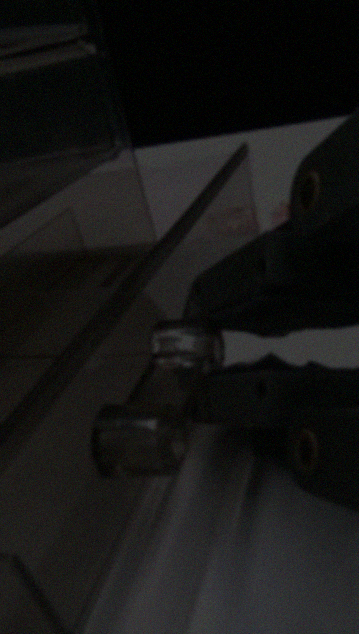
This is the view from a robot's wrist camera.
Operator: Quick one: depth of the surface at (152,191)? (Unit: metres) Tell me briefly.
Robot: Maybe 0.194 m.
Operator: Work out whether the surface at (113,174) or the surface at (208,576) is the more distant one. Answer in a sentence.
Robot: The surface at (113,174) is the more distant one.
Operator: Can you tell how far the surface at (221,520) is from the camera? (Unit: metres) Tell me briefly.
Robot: 0.083 m.
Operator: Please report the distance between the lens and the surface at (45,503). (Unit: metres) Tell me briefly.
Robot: Looks like 0.067 m.
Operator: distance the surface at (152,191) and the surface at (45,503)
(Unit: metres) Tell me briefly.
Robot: Straight line: 0.144 m.
